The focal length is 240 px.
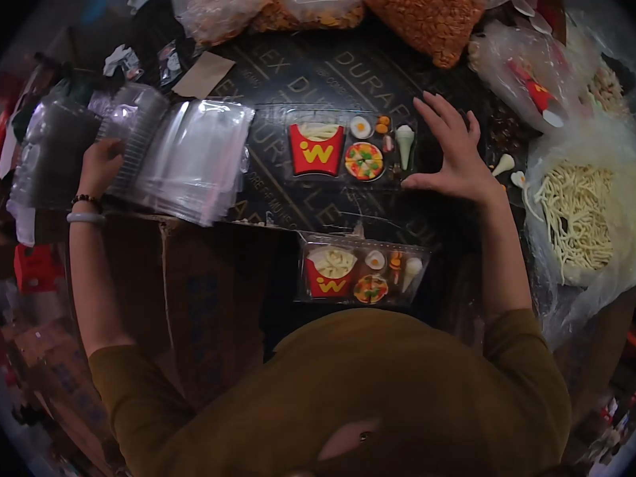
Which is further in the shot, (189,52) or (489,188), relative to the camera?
(189,52)

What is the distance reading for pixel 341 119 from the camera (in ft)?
1.135

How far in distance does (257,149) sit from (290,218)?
12.1 cm

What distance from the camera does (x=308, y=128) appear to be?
1.101 ft

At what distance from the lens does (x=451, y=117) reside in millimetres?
257

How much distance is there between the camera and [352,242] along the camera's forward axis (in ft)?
1.188

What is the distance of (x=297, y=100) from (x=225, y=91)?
5.29 inches

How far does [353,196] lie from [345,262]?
104mm

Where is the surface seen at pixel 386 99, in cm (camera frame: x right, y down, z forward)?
(11.0, -23.0, 34.4)

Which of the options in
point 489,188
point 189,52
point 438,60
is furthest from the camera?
point 189,52

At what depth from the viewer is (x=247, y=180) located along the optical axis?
0.360m

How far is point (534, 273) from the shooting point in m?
0.323

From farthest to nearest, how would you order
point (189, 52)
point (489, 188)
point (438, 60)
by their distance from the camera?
point (189, 52), point (438, 60), point (489, 188)

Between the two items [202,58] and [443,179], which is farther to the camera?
[202,58]

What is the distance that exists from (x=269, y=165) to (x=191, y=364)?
0.402 meters

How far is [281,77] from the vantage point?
0.346m

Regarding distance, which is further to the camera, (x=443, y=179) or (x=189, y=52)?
(x=189, y=52)

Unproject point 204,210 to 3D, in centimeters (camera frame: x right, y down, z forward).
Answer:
(-18.0, -4.5, 35.6)

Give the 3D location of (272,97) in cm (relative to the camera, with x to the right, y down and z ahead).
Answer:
(-7.6, -23.2, 34.8)

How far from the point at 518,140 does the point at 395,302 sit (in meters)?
0.391

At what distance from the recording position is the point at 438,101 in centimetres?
26.1

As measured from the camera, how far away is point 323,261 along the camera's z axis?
1.231 feet

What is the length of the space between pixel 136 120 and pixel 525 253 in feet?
2.429
